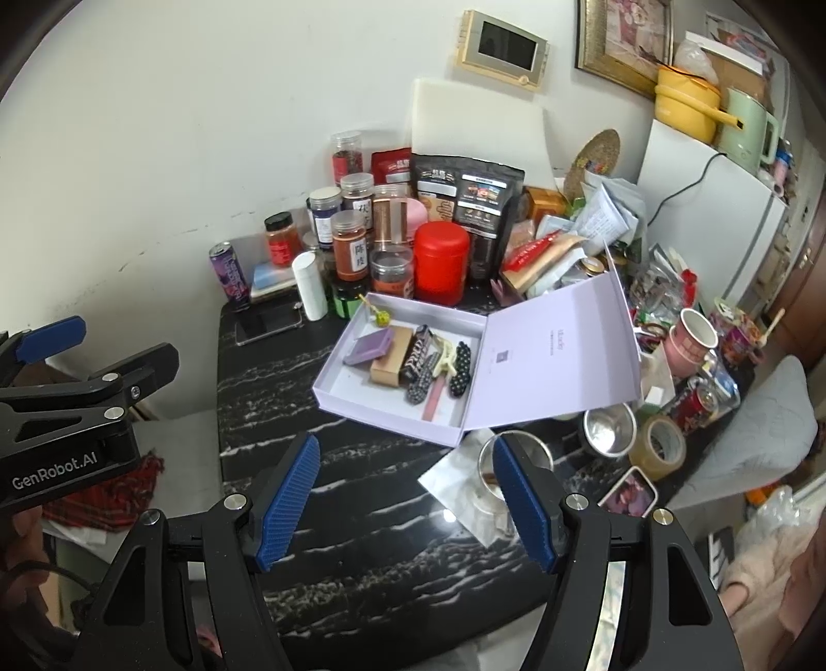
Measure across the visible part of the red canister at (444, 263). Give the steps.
Actual size ≈ 9.6 cm
Edges: (414, 259), (466, 266)
Size in the image = √((466 − 414)² + (266 − 259)²) = 52 px
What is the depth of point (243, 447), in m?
0.439
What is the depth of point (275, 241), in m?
0.573
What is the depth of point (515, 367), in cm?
40.2
